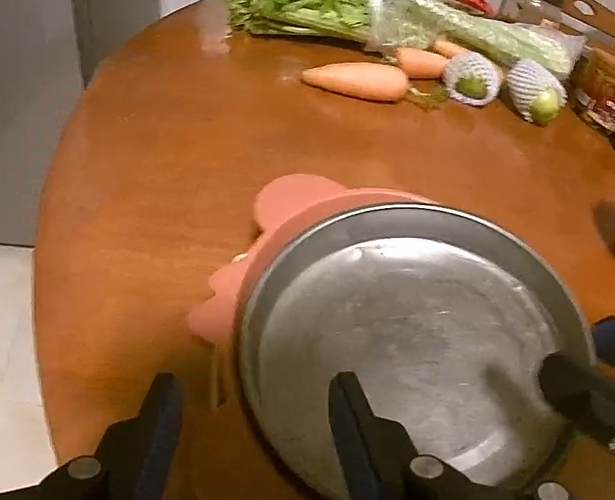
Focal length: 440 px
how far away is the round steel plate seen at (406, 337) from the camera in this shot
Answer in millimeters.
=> Estimated at 168 mm.
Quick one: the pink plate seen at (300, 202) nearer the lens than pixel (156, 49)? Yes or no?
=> Yes.
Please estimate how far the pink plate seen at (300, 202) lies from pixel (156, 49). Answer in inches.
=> Close to 11.7 in.
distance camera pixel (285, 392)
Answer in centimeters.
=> Pixel (285, 392) sits about 14.7 cm away.
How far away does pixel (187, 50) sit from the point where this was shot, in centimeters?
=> The camera is 39.0 cm from pixel (187, 50).
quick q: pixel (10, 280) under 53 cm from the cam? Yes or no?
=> No.
